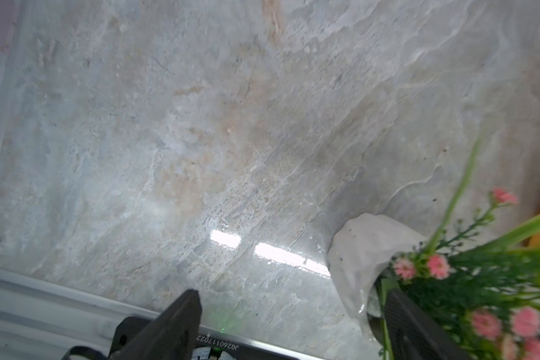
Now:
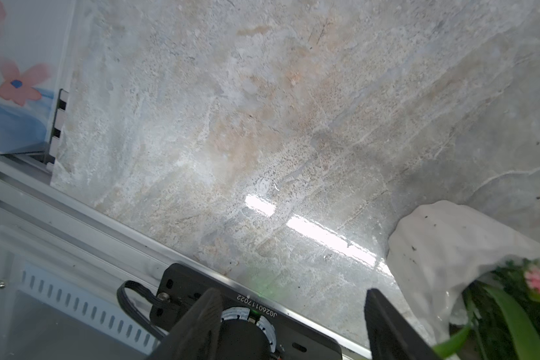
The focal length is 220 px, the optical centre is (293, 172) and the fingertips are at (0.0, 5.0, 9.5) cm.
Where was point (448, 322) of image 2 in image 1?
[368, 315]
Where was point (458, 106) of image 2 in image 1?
[363, 137]
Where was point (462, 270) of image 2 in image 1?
[369, 271]
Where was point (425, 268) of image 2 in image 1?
[348, 274]
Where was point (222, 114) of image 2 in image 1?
[165, 164]
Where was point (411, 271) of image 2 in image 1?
[341, 279]
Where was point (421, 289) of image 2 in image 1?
[347, 292]
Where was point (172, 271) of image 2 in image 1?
[125, 326]
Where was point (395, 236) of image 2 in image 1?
[332, 250]
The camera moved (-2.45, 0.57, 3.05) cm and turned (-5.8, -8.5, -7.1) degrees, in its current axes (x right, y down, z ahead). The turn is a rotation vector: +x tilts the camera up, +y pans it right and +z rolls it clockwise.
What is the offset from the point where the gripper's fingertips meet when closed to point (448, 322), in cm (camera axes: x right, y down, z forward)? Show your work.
Match in image 1: (368, 315)
Lens distortion: small
With the camera's turn undone = (368, 315) rotated by (5.8, 8.5, 7.1) degrees = (383, 302)
Shift in x = 383 - 448 = -65 px
Pixels from centre = 383 - 293 = 90 px
Depth = (focal length * move right - pixels from centre * move ahead) / shift = (220 * (-2.45) - 90 * 3.05) / (-65) = (-539 - 274.5) / (-65) = -813.5 / (-65) = 12.5 cm
Right of the camera ~ 8.9 cm
Down from the camera ~ 7.9 cm
Offset = (right, down, depth) - fingertips = (8.9, 7.9, 12.5) - (0.0, 5.0, 9.5) = (8.9, 2.9, 3.0) cm
Between the fingers? no
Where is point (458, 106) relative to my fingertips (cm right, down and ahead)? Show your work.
Match in image 1: (363, 137)
Lens distortion: small
With the camera's turn undone = (363, 137) rotated by (5.8, 8.5, 7.1) degrees = (409, 123)
Shift in x = 409 - 458 = -49 px
Pixels from centre = 409 - 293 = 116 px
Depth = (focal length * move right - pixels from centre * move ahead) / shift = (220 * (-2.45) - 116 * 3.05) / (-49) = (-539 - 353.8) / (-49) = -892.8 / (-49) = 18.2 cm
Right of the camera ~ 13.7 cm
Down from the camera ~ -5.1 cm
Offset = (right, down, depth) - fingertips = (13.7, -5.1, 18.2) - (0.0, 5.0, 9.5) = (13.7, -10.1, 8.7) cm
Between the fingers? no
